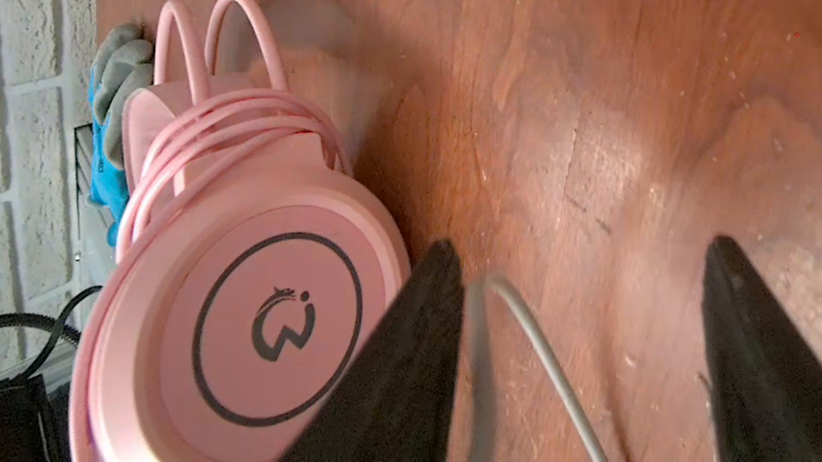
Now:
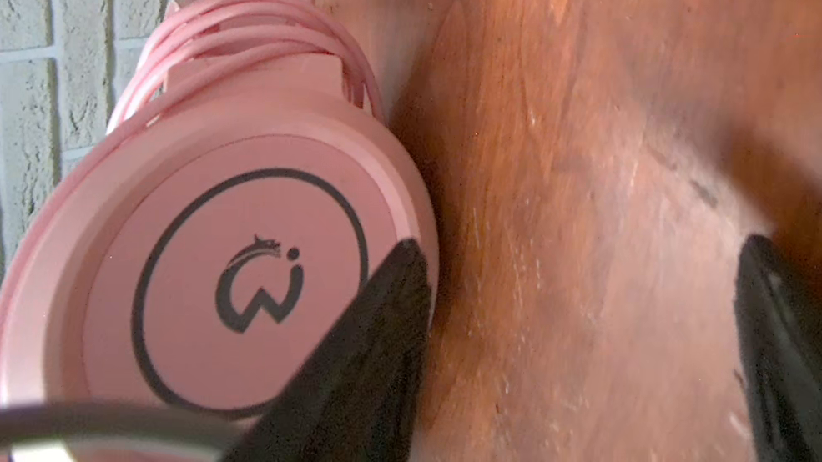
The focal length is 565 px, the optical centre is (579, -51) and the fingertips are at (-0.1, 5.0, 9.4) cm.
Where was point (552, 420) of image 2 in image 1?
[510, 379]
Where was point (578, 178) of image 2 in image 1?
[520, 216]
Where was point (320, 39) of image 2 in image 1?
[301, 121]
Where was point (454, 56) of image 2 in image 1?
[414, 126]
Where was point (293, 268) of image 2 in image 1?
[306, 306]
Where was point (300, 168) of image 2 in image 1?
[301, 229]
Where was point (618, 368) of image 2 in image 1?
[555, 337]
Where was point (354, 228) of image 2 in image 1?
[348, 268]
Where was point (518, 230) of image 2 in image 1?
[477, 253]
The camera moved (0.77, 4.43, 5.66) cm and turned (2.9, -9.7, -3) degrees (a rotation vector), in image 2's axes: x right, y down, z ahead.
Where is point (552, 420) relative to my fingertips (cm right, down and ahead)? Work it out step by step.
Same point in image 1: (510, 379)
Lens distortion: small
Corrected for the turn = (510, 379) rotated by (-2.9, 9.7, 3) degrees = (581, 420)
Parallax in x = 581 - 552 = 29 px
Pixels from centre = 581 - 579 = 2 px
Depth = (focal length * move right - pixels from centre * move ahead) / parallax = (565 * 0.77 - 2 * 5.66) / 29 = (435.05 - 11.32) / 29 = 423.73 / 29 = 14.6 cm
Right of the camera ~ -0.7 cm
Down from the camera ~ 11.5 cm
From the fingertips = (right, down, depth) - fingertips = (-0.7, 11.5, 14.6) - (-0.1, 5.0, 9.4) = (-0.6, 6.5, 5.2) cm
If I closed now, would that point be between the fingertips? no
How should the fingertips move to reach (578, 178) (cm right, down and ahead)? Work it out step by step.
Same point in image 1: (520, 216)
Lens distortion: small, but non-square pixels can throw off triangulation
Estimated depth ~ 13.1 cm
Right of the camera ~ 0.0 cm
Down from the camera ~ 5.0 cm
From the fingertips = (right, down, depth) - fingertips = (0.0, 5.0, 13.1) - (-0.1, 5.0, 9.4) = (0.1, 0.0, 3.7) cm
If I closed now, would that point be between the fingertips? no
